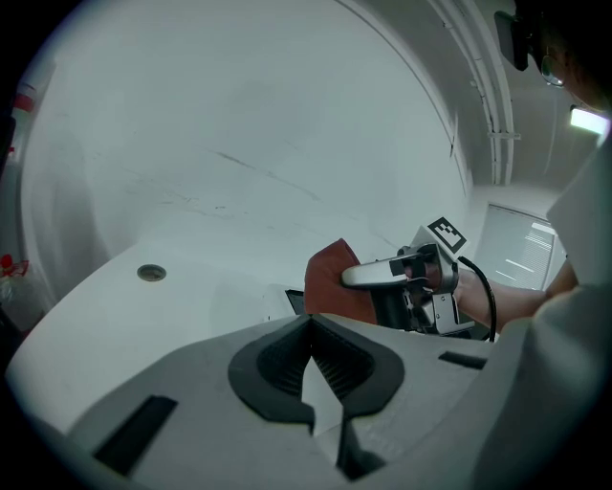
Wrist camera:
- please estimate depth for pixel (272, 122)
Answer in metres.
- 0.333 metres
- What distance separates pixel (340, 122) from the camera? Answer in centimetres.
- 40.6 centimetres
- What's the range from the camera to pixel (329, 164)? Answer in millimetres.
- 442 millimetres
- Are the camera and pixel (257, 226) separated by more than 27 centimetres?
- Yes
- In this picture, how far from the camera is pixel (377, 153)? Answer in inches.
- 19.7 inches
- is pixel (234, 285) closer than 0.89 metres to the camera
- Yes
